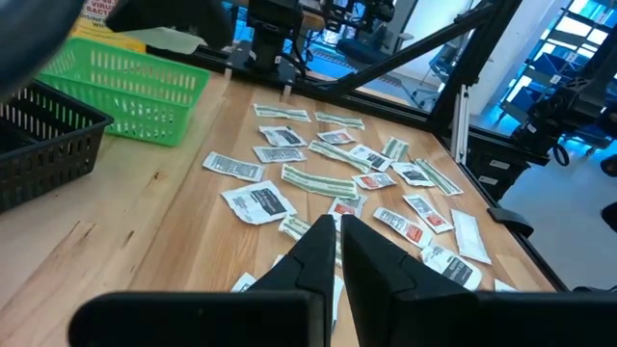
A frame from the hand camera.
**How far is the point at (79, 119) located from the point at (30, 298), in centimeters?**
About 14.4 cm, straight-line.

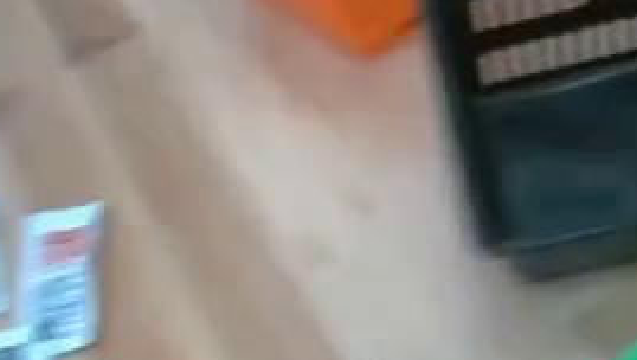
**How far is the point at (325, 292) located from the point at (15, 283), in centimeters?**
About 12.9 cm, straight-line.

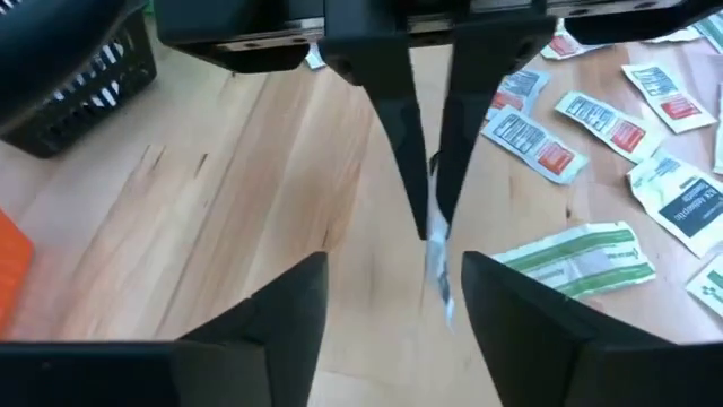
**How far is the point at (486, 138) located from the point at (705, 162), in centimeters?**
About 13.8 cm, straight-line.

